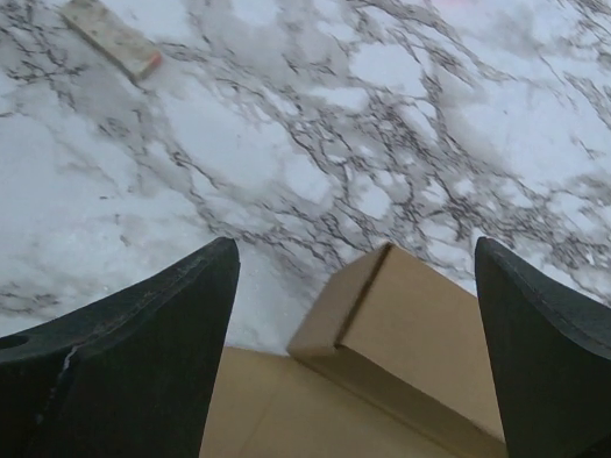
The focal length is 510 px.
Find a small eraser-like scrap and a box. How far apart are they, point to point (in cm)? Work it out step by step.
Small eraser-like scrap: pixel (112, 36), depth ≈ 28.6 cm
Box: pixel (390, 335), depth ≈ 20.4 cm
Offset in the image plane ≈ 21.4 cm
Depth offset = 28.6 - 20.4 = 8.2 cm
Total distance = √(offset in the image plane² + depth offset²) = √(21.4² + 8.2²) = 22.9 cm
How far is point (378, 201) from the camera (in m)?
0.323
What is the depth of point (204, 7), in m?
0.318
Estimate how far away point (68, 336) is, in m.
0.076
